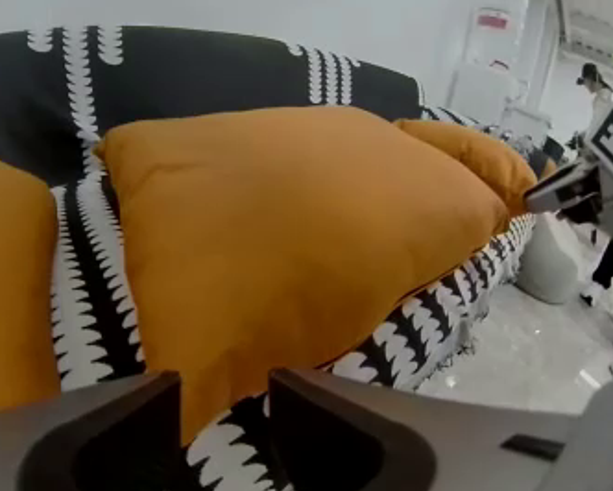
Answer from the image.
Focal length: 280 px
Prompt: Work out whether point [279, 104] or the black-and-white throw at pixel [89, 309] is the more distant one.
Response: Point [279, 104].

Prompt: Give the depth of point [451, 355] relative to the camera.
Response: Roughly 36.8 cm.

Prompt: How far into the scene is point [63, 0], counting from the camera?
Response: Roughly 26.8 cm.

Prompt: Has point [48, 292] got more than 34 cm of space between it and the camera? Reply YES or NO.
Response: NO.

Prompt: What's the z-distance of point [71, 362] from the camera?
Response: Roughly 14.7 cm.

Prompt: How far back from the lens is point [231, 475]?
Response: Roughly 16.2 cm.

